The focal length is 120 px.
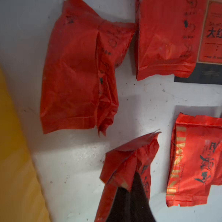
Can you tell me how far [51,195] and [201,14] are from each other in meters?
0.21

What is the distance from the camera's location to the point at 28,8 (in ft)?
0.34

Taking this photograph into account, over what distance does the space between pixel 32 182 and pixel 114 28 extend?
136mm

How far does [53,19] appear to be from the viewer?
106 mm

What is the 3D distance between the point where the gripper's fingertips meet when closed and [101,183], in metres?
0.06

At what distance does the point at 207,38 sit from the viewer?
0.347 ft

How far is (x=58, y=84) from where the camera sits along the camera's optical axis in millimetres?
90

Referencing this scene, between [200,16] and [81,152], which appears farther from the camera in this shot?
[81,152]

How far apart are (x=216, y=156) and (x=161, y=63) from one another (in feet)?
0.38

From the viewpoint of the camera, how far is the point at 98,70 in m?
0.09

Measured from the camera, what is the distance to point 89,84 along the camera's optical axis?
0.304 feet

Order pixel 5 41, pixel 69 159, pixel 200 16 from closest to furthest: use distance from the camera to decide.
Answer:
pixel 200 16 < pixel 5 41 < pixel 69 159

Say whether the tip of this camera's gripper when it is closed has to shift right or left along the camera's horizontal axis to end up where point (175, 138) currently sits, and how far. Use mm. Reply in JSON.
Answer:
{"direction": "right", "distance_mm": 53}

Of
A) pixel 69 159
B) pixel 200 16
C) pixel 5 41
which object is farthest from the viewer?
pixel 69 159

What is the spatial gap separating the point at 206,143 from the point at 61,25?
0.16 meters

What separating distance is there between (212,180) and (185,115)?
8.3cm

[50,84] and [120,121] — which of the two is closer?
[50,84]

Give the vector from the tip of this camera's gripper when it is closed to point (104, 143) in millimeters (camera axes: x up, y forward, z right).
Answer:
(17, 38, -23)

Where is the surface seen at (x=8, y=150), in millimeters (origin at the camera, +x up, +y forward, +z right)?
(-25, 100, -70)

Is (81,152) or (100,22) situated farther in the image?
(81,152)

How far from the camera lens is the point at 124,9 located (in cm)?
10.4

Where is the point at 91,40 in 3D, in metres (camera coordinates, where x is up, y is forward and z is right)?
(0.041, 0.080, -0.011)

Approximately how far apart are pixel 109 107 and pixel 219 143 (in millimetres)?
126

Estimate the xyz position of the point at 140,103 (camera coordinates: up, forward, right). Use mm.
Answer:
(7, 123, 30)

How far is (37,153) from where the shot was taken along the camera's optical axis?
0.436ft

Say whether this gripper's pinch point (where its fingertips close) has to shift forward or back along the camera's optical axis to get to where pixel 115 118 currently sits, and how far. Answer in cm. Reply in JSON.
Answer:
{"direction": "forward", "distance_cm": 3.2}

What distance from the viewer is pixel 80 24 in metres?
0.08
